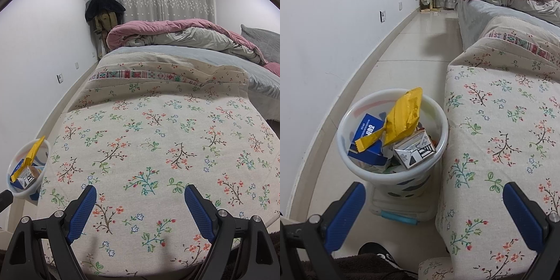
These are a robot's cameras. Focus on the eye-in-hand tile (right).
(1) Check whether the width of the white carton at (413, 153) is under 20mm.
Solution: no
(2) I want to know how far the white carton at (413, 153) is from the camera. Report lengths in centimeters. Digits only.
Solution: 21.4
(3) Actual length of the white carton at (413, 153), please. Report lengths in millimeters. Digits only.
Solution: 50
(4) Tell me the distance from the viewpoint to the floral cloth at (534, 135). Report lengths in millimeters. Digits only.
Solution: 236
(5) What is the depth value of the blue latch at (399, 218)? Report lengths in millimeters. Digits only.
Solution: 336
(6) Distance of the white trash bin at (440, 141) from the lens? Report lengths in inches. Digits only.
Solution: 9.6
